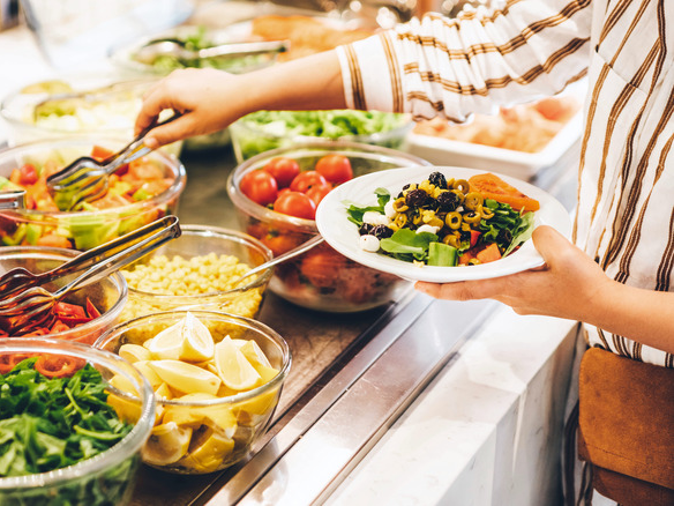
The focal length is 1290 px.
Operator: How about the bowl of sliced tomatoes @ (292, 220), does it exceed 50 cm across?
Robot: Nope.
Operator: How long is the bowl of green salad @ (316, 128) from one end to the other in cm? Round it. Just the number.
Robot: 23
Operator: If you measured the white plate @ (407, 270) with a tape, what would you get along its longest side in cm? Round it. Just the number.
Robot: 23
Operator: What distance separates the white plate @ (407, 270) from the bowl of sliced tomatoes @ (292, 220) in cm? Round it. Just the number.
Robot: 22
Operator: Estimate depth: the bowl of sliced tomatoes @ (292, 220). (in cm) Round it. Just the number.
Robot: 132
Operator: For the bowl of green salad @ (316, 128) and the white plate @ (407, 270), whose distance to the camera is larger?
Robot: bowl of green salad
